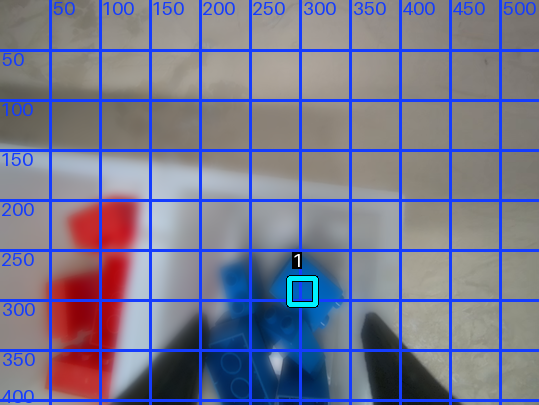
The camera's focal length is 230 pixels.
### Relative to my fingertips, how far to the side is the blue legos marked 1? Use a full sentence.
The left/right displacement of the blue legos marked 1 relative to the tool tip is 0.4 inches right.

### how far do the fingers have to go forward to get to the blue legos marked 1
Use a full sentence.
The along-axis distance from the fingertips to the blue legos marked 1 works out to 1.8 inches.

